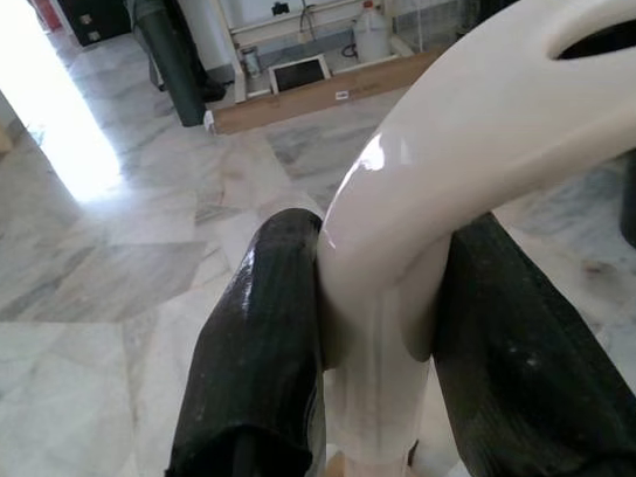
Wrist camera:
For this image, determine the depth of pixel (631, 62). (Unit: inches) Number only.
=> 2.8
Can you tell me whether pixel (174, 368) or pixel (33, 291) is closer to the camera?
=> pixel (174, 368)
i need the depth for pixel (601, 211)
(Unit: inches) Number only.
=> 42.1
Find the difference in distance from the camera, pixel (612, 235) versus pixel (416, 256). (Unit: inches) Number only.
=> 37.3
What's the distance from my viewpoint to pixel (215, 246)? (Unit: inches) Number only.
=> 51.1
